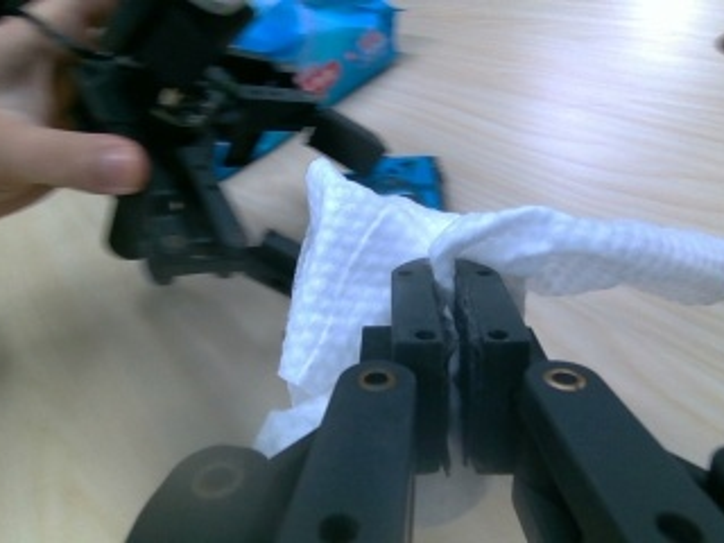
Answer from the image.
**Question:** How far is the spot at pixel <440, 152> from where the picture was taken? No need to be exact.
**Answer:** 30 cm

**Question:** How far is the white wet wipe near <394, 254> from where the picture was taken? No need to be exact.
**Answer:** 11 cm

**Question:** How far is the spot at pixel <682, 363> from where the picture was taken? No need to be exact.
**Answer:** 17 cm

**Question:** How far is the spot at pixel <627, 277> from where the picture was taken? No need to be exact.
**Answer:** 9 cm

